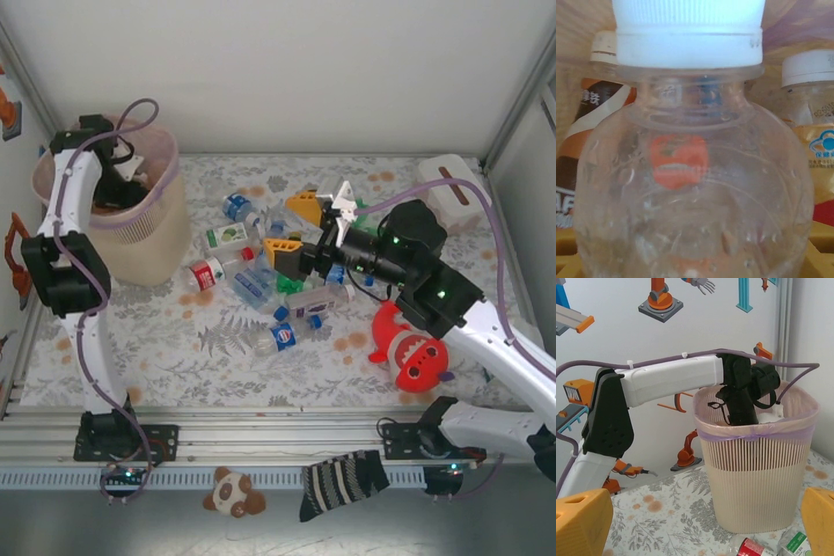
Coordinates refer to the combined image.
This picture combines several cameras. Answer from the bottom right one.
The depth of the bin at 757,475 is 43.3 centimeters.
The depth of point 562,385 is 61.5 centimeters.
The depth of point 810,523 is 8.6 centimeters.
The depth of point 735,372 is 41.6 centimeters.
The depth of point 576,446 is 39.6 centimeters.
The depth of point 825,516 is 7.5 centimeters.
